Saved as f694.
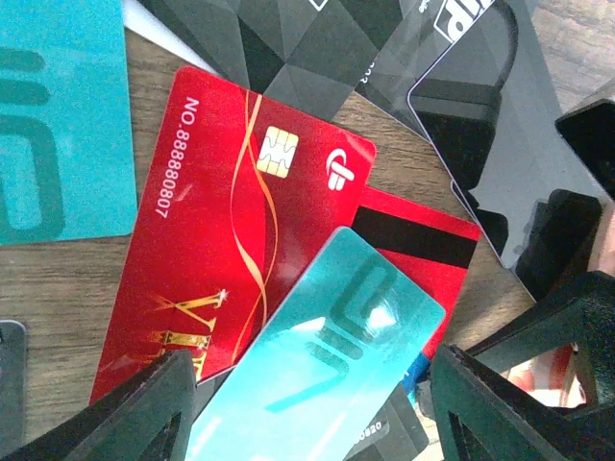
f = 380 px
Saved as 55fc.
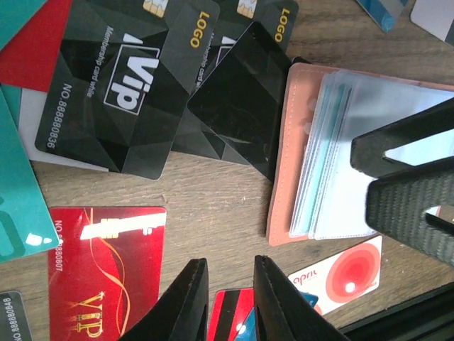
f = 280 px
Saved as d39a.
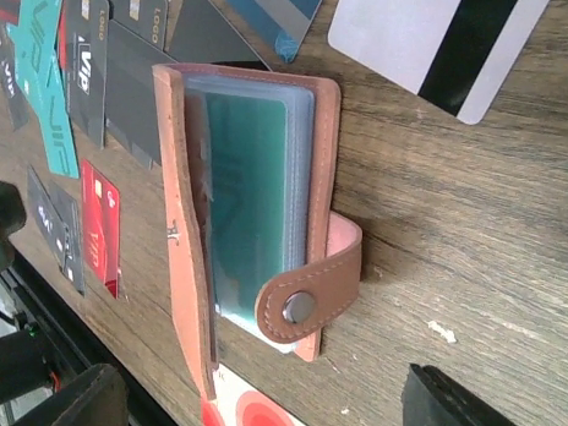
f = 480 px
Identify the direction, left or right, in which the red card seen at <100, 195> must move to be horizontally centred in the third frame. right
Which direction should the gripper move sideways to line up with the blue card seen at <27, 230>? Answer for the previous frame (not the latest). left
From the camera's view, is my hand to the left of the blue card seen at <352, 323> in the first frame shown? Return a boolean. True
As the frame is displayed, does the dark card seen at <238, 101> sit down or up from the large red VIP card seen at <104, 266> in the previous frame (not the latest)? up
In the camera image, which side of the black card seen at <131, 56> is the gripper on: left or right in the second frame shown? right
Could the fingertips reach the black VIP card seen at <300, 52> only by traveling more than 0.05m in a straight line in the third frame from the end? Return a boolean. True
